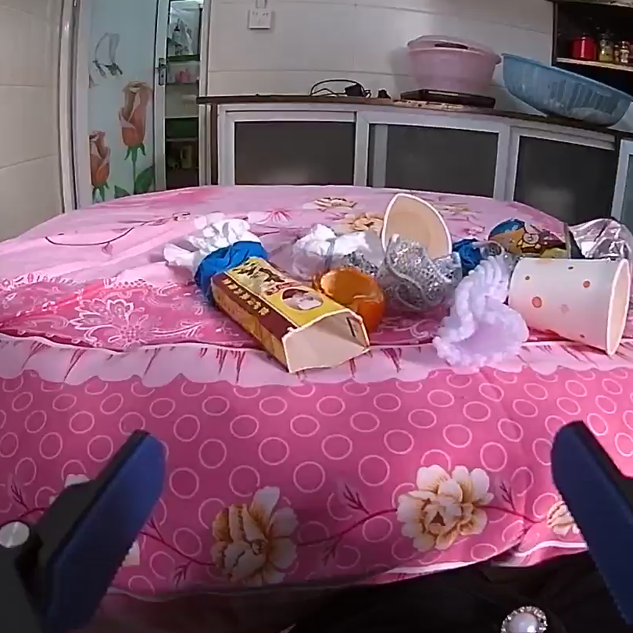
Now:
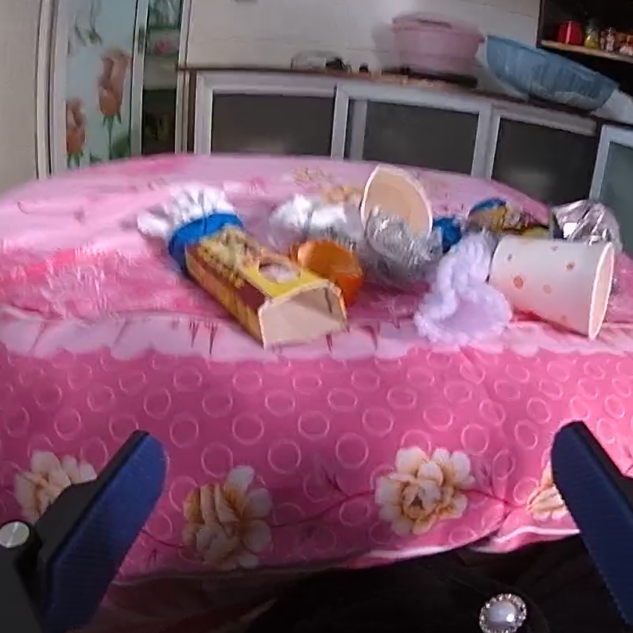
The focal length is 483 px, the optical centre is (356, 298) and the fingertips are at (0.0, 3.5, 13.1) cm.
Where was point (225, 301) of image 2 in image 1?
[251, 330]
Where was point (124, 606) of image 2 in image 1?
[153, 623]
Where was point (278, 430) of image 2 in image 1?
[303, 452]
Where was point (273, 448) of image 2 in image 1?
[298, 470]
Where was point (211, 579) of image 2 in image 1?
[238, 596]
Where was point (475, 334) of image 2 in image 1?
[493, 355]
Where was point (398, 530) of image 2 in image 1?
[420, 546]
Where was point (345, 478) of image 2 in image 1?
[367, 497]
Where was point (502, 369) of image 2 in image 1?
[521, 388]
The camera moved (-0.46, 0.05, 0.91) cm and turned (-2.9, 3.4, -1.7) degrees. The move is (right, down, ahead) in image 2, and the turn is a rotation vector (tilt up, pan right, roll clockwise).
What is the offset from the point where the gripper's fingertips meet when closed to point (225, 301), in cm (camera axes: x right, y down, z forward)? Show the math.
In image 1: (251, 330)
Lens distortion: small
Corrected for the turn = (251, 330) rotated by (2.9, -3.4, 1.7) degrees = (220, 302)
Parallax in x = 220 - 225 = -5 px, too small to triangulate
Estimated depth ≈ 28.4 cm
Right of the camera ≈ -7.9 cm
Down from the camera ≈ 0.2 cm
From the fingertips = (right, down, depth) - fingertips = (-7.9, 0.2, 28.4) - (0.0, 3.5, 13.1) = (-7.9, -3.3, 15.3) cm
Would closing now pinch that exact spot? no
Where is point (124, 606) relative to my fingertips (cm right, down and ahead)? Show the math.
In image 1: (153, 623)
Lens distortion: too large to triangulate
Estimated depth ≈ 16.2 cm
Right of the camera ≈ -10.2 cm
Down from the camera ≈ 13.5 cm
From the fingertips = (right, down, depth) - fingertips = (-10.2, 13.5, 16.2) - (0.0, 3.5, 13.1) = (-10.2, 10.0, 3.1) cm
Would closing now pinch that exact spot? no
